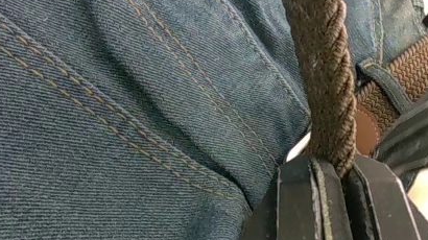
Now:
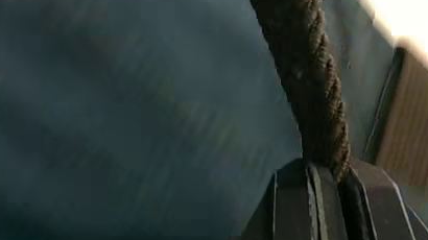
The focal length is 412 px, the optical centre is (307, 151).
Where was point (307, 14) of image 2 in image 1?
on the gripper
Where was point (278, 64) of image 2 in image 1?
on the gripper
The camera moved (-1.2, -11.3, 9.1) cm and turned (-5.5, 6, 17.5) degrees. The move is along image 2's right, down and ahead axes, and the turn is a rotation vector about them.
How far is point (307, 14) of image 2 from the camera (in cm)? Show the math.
Match in image 1: it moves with the camera, so can't triangulate
Estimated depth ≈ 7.2 cm
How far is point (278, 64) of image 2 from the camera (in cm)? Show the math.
Match in image 1: it moves with the camera, so can't triangulate
Estimated depth ≈ 7.6 cm
